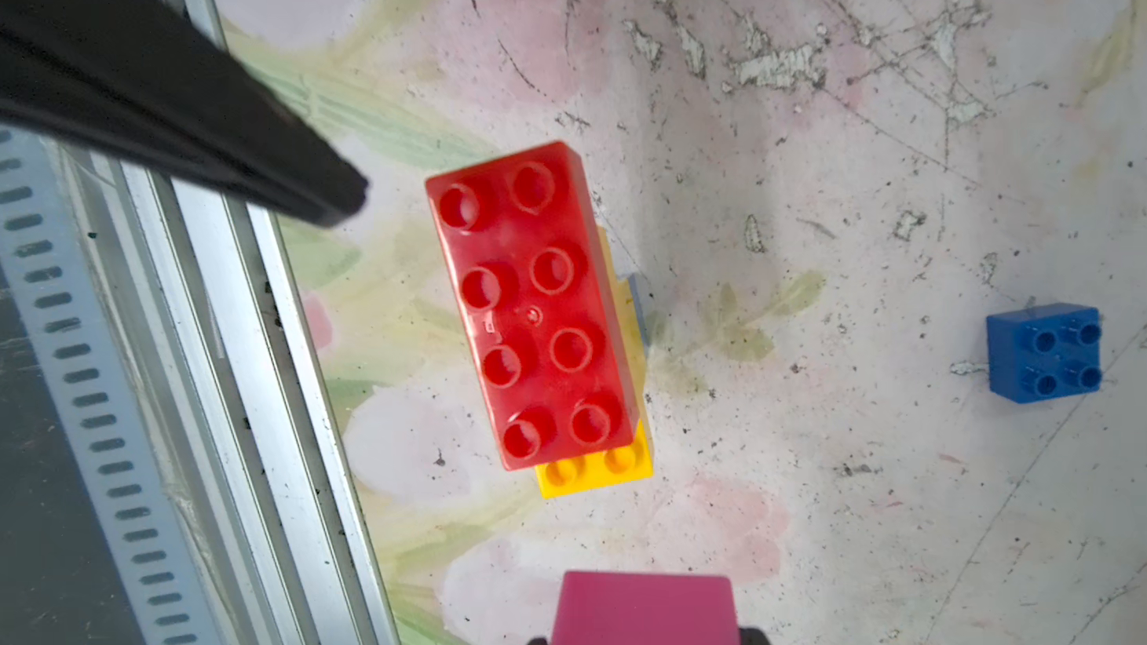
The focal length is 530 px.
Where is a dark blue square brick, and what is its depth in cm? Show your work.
Pixel: (1044, 340)
Edge pixels: (1038, 307), (1052, 398)
Apparent span = √((1052 - 1038)² + (398 - 307)²) = 92 px
True span ≈ 3.4 cm
Distance from the camera = focal length × true span / apparent span = 530 × 3.4 / 92 = 19.6 cm
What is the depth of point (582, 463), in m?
0.14
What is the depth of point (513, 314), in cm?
11.7
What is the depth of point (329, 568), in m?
0.26
